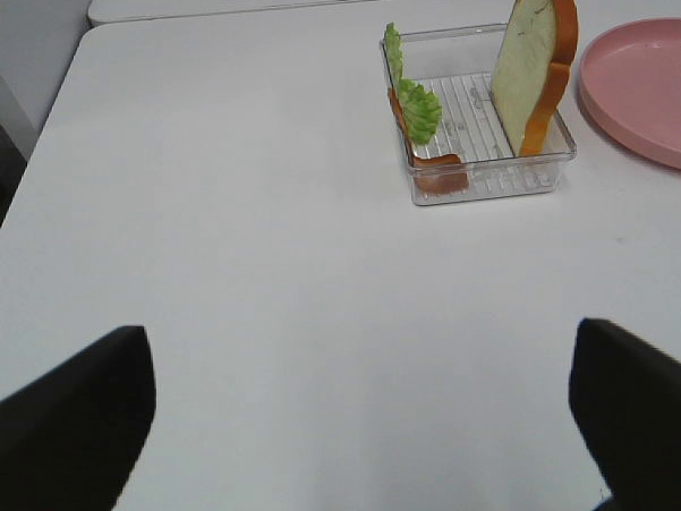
### how far ahead of the gripper tips is the bread slice near (542, 30) along its axis
I need it in metres. Just the number.
0.353

### Work out how much the end effector should move sideways and vertically to point at the bread slice near (542, 30). I need it in metres. Just the number. Count right and down as positive.
+0.145, -0.051

